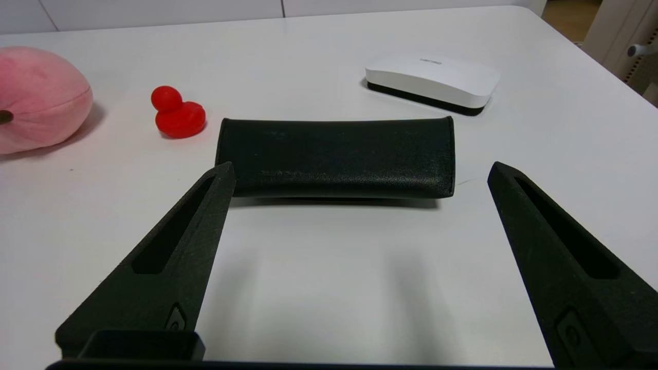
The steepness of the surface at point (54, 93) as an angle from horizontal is 52°.
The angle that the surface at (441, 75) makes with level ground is 3°.
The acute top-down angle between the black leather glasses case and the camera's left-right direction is 4°.
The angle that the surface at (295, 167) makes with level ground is 26°.
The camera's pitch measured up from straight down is 46°.
